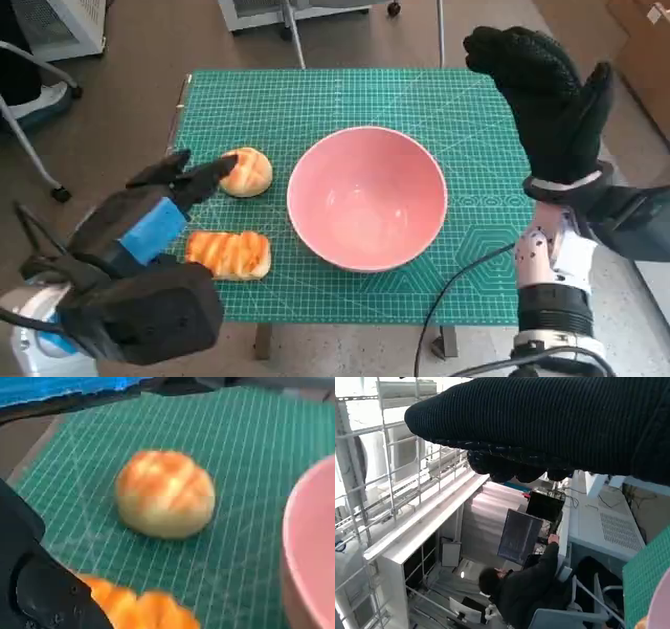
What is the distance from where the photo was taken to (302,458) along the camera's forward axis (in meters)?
0.44

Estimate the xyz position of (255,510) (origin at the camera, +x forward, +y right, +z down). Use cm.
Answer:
(38.3, 7.5, 0.6)

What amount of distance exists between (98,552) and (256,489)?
154 mm

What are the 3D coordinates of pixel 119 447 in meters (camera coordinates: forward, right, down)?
(0.425, -0.046, -0.054)

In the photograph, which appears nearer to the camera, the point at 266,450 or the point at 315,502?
the point at 315,502

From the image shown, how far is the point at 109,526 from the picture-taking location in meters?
0.36

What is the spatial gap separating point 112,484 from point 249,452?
14.1 cm

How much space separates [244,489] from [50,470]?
0.569ft

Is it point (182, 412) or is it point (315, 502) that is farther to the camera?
point (182, 412)

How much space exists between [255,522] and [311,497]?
0.310 ft

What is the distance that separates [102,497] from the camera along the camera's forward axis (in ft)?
1.24

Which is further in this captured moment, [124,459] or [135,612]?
[124,459]

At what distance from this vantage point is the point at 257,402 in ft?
1.64

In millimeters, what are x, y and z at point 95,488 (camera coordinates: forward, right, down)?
(383, -62, -13)

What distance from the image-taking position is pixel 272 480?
0.41 metres

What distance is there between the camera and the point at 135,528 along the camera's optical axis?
1.135ft

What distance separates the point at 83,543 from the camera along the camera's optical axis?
1.121 feet

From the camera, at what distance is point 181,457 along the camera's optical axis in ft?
1.16

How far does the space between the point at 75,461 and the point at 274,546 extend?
0.19 meters

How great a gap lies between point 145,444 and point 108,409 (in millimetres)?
69

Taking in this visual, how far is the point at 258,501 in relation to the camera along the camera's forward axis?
15.39 inches
